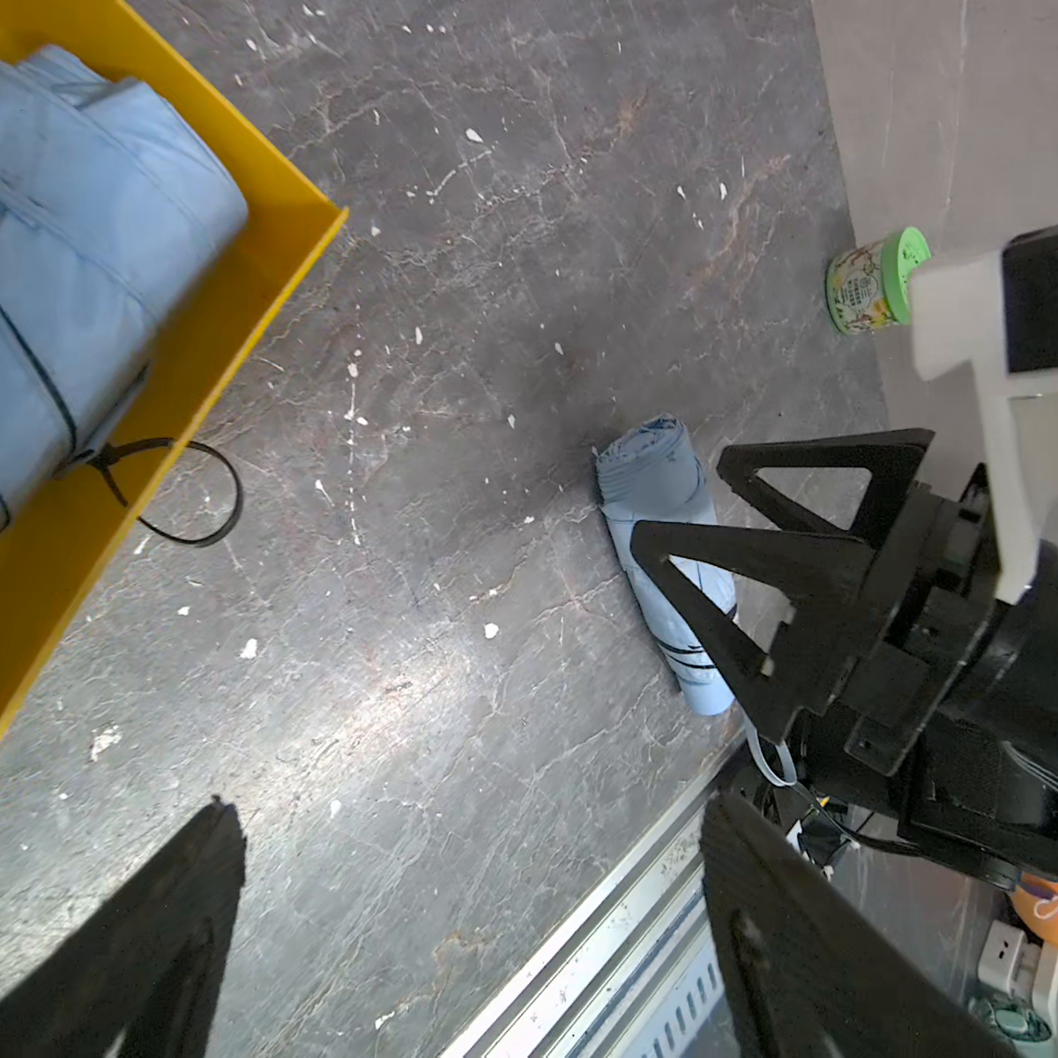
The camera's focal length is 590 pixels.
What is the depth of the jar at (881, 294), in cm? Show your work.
Physical span ≈ 6.0 cm
Opposite edges: (870, 244), (889, 324)
Span in pixels = √((889 - 870)² + (324 - 244)²) = 82 px
Depth = focal length × physical span / span in pixels = 590 × 6.0 / 82 = 43.2 cm
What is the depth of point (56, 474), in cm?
18.0
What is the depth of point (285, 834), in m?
0.232
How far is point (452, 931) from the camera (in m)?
0.273
